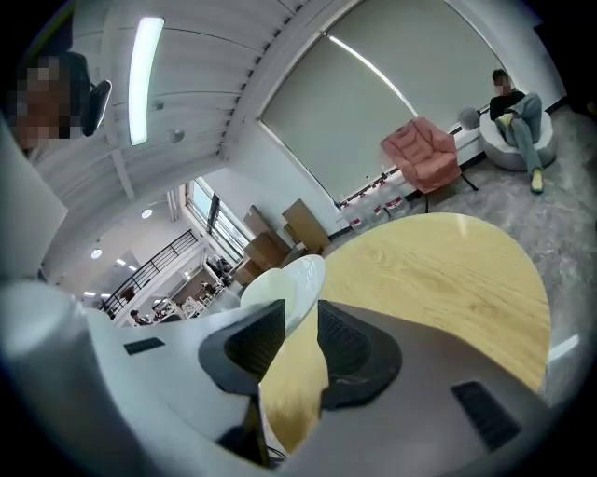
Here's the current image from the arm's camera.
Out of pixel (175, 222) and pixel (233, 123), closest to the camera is pixel (233, 123).
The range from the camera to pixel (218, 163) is 2.46 metres.
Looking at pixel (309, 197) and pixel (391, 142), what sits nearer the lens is pixel (391, 142).
